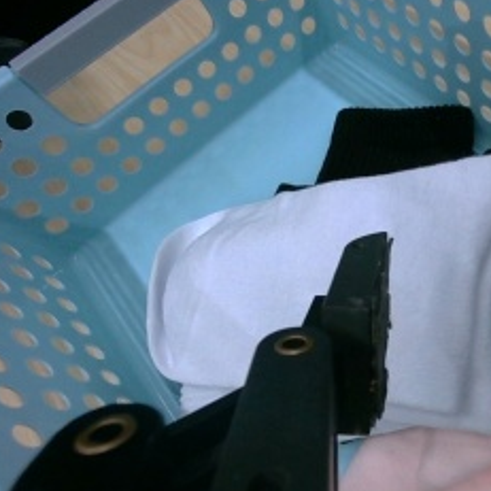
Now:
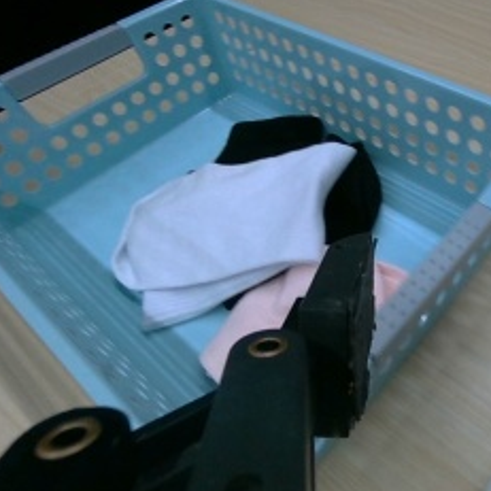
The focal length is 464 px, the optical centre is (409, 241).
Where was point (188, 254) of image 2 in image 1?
hidden
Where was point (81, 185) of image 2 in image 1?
[145, 193]
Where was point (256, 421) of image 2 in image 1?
on the gripper
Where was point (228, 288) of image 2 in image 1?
hidden
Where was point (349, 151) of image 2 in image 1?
out of view
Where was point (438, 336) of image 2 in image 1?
out of view
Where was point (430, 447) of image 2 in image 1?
out of view
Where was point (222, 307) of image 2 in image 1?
hidden
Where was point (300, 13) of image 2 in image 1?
out of view
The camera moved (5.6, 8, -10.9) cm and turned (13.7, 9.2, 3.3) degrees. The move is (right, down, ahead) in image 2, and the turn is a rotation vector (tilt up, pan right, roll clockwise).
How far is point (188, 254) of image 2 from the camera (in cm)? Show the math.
In image 1: hidden, so can't triangulate
Depth by eye ≈ 25.6 cm
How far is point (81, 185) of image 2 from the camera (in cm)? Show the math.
In image 1: (145, 193)
Lens distortion: small
Corrected for the turn = (145, 193) rotated by (-13.7, -9.2, -3.3) degrees = (33, 325)
Shift in y = 325 - 185 = 140 px
Pixels from centre = 325 - 241 = 84 px
Depth = (focal length · move down - pixels from centre · move ahead) / shift = (464 · 8 - 84 · (-10.9)) / 140 = (3712 - (-915.6)) / 140 = 4627.6 / 140 = 33.1 cm
